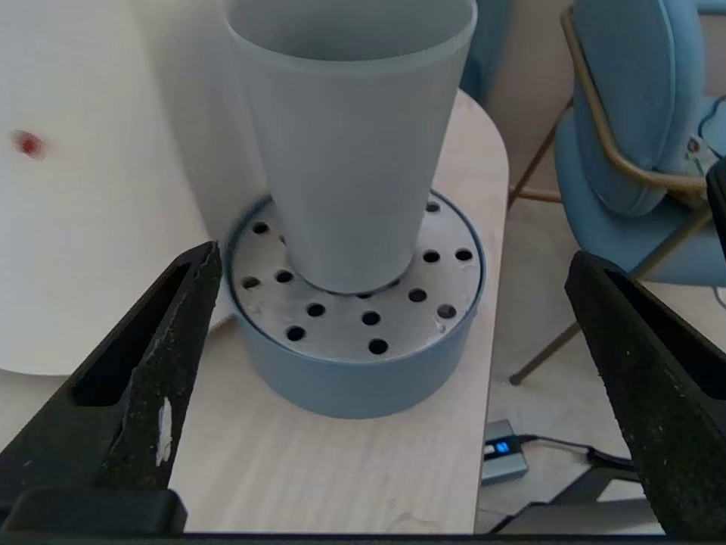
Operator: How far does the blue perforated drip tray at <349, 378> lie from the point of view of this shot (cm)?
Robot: That's 20.2 cm.
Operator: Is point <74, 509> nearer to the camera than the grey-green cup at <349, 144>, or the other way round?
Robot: Point <74, 509> is in front.
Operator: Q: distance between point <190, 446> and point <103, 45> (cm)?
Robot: Close to 16.5 cm.
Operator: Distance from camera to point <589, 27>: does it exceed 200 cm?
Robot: No
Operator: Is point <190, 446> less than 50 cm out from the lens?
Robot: Yes
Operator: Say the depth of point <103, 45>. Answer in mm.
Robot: It's roughly 138 mm from the lens.
